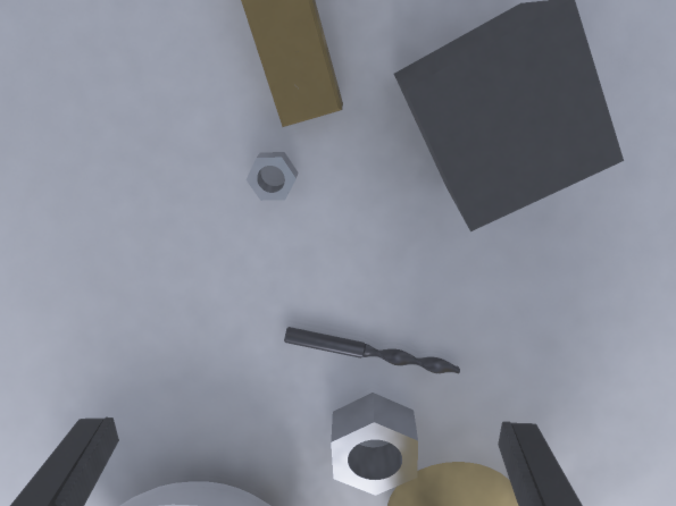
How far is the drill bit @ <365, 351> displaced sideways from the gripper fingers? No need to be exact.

Roughly 17 mm to the right.

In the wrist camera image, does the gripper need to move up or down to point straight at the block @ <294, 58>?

Go up.

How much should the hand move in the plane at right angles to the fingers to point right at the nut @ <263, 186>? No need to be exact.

22 mm to the left and 35 mm up, roughly.

